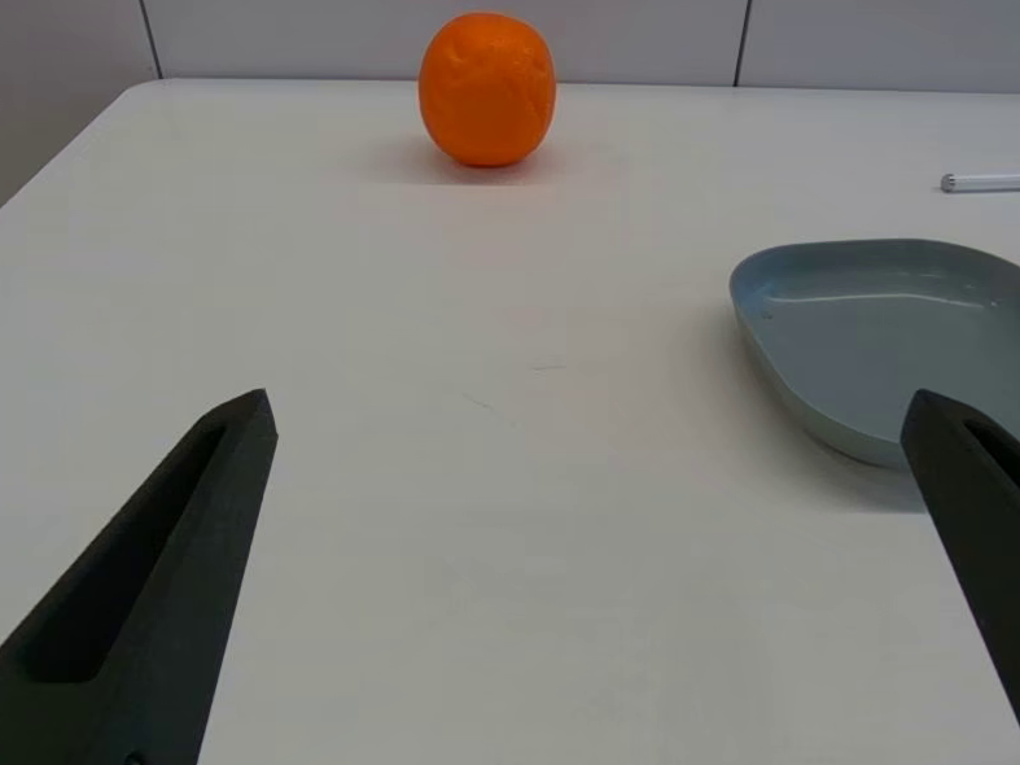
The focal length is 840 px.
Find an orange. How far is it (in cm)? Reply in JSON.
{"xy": [487, 64], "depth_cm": 41.8}
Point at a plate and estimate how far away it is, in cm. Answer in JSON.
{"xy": [891, 317], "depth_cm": 34.4}
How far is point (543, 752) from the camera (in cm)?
20.4
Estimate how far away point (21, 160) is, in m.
0.599
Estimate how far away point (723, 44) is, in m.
0.564
